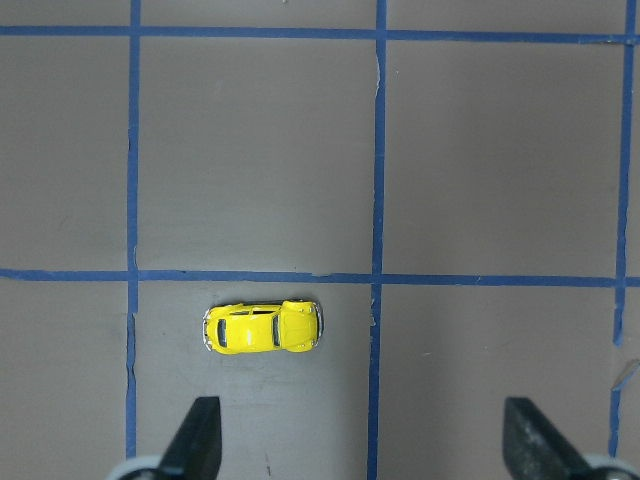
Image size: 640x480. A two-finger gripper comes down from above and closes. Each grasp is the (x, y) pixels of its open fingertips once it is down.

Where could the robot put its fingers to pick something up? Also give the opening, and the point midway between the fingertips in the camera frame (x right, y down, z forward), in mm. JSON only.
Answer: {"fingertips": [[260, 293], [262, 355]], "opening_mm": 62, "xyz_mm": [-61, 83, 451]}

